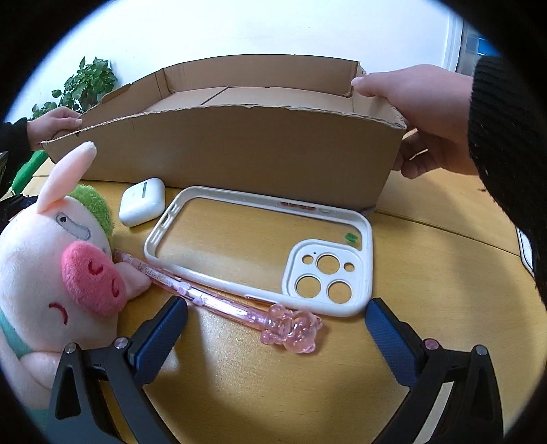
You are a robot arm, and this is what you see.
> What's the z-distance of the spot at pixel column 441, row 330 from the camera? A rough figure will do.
Roughly 4 inches from the viewpoint.
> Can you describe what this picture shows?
Two people's hands hold an open cardboard box on a wooden table, with a plush toy, a clear pink pen, a white-edged phone case and a small white case in front of it, and gripper fingers in the foreground.
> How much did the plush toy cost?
Can't tell from the photo.
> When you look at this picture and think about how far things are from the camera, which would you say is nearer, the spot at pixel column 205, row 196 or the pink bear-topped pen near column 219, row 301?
That would be the pink bear-topped pen near column 219, row 301.
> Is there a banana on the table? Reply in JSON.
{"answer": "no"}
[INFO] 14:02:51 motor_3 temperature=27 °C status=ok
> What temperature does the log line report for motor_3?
The log reports 27 °C for motor_3.
